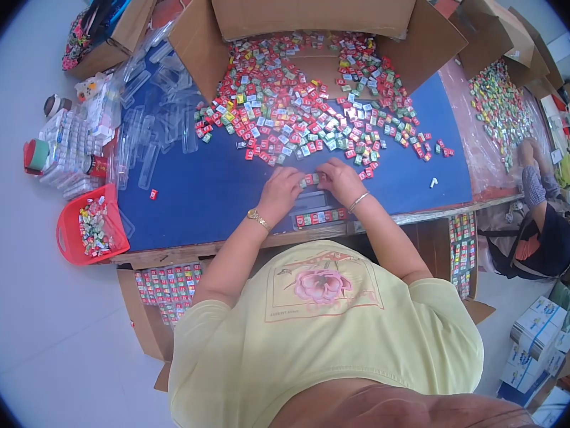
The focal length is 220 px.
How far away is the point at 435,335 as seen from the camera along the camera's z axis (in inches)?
6.84

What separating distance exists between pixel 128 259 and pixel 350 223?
63.2 cm

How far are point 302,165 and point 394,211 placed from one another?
26.8 centimetres

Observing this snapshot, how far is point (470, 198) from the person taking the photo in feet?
1.673

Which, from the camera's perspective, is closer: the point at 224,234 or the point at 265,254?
the point at 265,254

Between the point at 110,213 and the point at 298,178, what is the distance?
58.8 centimetres

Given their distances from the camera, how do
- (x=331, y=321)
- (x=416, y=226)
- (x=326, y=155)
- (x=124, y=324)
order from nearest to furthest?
(x=331, y=321)
(x=326, y=155)
(x=416, y=226)
(x=124, y=324)

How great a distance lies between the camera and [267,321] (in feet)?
0.775

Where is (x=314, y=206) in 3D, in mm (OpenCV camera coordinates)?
(71, -18, 531)

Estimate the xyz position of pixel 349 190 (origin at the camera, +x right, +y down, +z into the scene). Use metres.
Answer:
(0.132, -0.048, 0.433)

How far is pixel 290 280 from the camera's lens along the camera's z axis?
0.974 feet

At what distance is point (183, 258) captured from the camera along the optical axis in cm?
51.9

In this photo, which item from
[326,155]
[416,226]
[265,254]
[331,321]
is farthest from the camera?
[416,226]

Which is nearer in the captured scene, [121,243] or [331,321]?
[331,321]

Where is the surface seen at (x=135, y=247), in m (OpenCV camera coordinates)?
(-0.449, 0.098, 0.547)

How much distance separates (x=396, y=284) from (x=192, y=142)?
56.4 cm

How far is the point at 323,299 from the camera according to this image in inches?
10.07

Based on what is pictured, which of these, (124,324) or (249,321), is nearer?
(249,321)

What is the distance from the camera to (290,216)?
535mm

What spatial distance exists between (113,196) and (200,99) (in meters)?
0.393

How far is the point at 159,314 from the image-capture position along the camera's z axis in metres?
0.756

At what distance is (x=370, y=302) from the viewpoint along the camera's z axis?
0.771 feet

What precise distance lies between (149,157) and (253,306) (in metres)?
0.531
